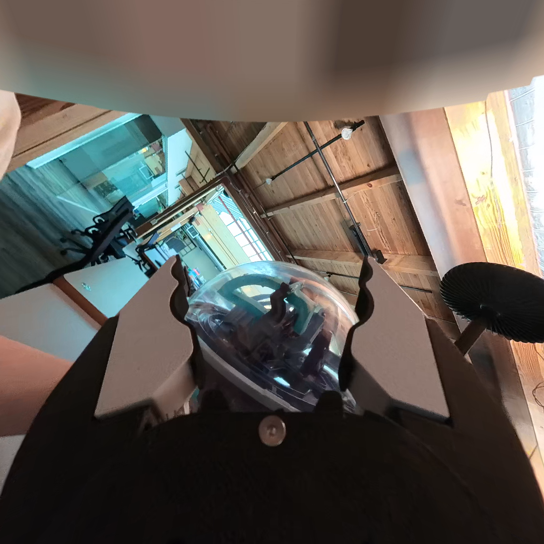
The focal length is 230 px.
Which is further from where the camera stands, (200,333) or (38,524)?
(200,333)

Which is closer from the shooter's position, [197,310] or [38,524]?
[38,524]

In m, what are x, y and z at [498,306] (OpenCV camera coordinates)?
(0.903, 0.140, 0.911)

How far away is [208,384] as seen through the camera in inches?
4.52

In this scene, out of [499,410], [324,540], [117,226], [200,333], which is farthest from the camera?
[117,226]

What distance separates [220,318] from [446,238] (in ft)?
7.80

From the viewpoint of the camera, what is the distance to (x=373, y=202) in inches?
122.34

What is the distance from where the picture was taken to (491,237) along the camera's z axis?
5.681ft

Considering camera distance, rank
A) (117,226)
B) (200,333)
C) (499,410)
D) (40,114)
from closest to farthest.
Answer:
1. (499,410)
2. (200,333)
3. (40,114)
4. (117,226)

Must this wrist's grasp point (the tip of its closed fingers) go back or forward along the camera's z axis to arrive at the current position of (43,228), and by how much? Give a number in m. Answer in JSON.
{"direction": "forward", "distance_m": 2.708}

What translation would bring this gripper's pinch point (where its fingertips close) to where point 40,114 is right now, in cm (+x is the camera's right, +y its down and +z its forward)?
(-58.4, -38.3, 42.3)

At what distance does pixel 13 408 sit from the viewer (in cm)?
22.5

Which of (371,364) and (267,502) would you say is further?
(371,364)

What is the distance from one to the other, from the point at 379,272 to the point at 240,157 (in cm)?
512.2

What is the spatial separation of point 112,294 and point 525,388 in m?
3.82

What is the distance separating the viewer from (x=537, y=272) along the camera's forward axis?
5.469 feet

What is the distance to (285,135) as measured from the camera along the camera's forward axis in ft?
11.77

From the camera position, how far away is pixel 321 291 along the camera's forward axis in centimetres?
14.6

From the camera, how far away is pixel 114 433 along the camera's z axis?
0.05 meters

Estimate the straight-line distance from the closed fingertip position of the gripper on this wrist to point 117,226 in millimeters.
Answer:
1402

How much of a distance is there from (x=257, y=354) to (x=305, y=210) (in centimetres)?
463.2

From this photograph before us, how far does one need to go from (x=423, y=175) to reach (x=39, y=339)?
90.36 inches

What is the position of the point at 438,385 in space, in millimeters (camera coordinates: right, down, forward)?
(46, 31, 62)

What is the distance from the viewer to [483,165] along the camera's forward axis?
1495 mm

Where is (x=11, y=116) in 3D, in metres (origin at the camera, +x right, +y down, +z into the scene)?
(-0.251, -0.149, 0.220)

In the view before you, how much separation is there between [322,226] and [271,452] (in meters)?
4.62

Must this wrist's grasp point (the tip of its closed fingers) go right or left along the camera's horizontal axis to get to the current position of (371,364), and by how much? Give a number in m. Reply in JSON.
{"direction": "right", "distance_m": 0.029}
